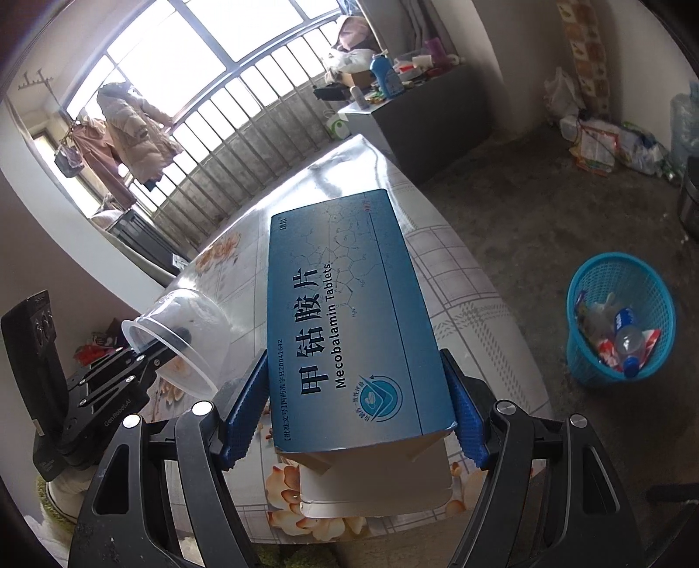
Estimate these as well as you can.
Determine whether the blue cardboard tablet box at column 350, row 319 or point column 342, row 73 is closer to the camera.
blue cardboard tablet box at column 350, row 319

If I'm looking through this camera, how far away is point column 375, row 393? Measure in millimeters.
86

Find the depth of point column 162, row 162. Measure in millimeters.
1266

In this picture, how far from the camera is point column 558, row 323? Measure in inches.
19.7

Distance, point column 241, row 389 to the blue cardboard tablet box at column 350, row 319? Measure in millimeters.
49

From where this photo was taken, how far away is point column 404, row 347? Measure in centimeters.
9.5

